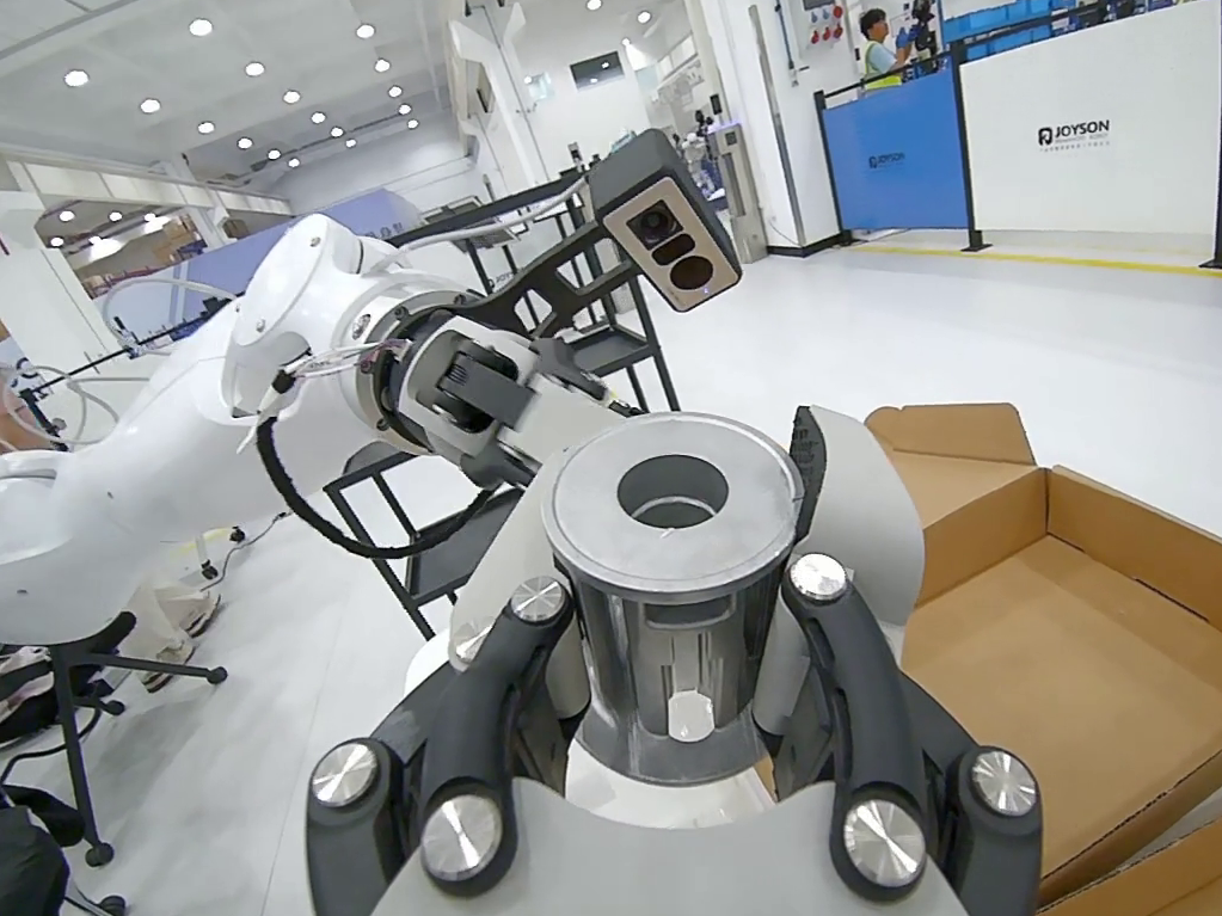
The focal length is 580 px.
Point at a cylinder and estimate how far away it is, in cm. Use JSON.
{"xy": [677, 620], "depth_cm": 9.2}
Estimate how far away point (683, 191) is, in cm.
21.3
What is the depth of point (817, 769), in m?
0.079
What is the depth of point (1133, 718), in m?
0.331
